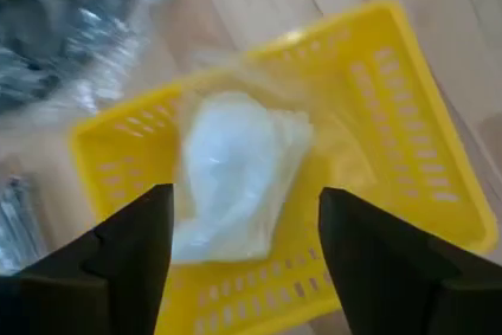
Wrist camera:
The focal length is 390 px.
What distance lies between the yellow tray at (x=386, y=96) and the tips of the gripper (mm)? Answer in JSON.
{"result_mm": 109}
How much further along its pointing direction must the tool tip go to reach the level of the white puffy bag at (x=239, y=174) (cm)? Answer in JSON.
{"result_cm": 4.5}
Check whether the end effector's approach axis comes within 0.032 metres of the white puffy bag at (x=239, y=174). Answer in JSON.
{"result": true}
